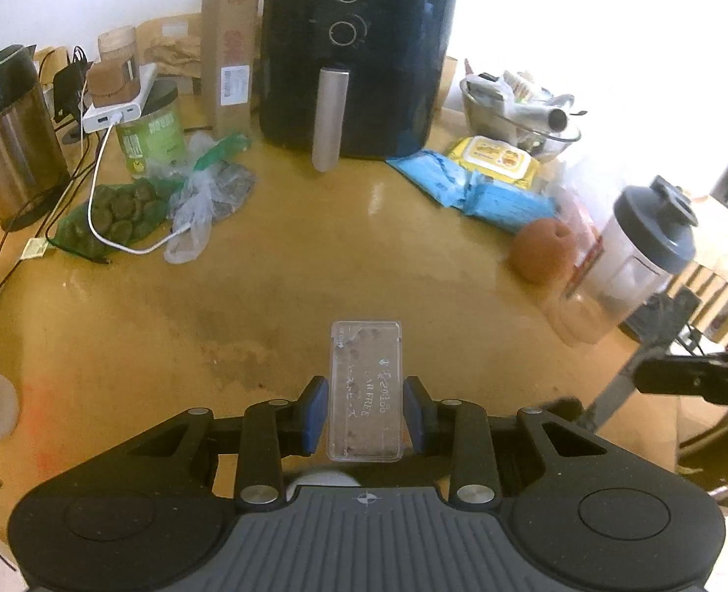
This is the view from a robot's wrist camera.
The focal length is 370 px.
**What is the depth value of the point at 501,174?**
Maybe 18 inches.

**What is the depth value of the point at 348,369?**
Maybe 6 inches.

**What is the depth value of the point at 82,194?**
Maybe 16 inches.

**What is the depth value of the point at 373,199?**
Maybe 18 inches.

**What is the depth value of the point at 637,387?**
Maybe 6 inches.

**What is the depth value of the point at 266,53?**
Maybe 15 inches.

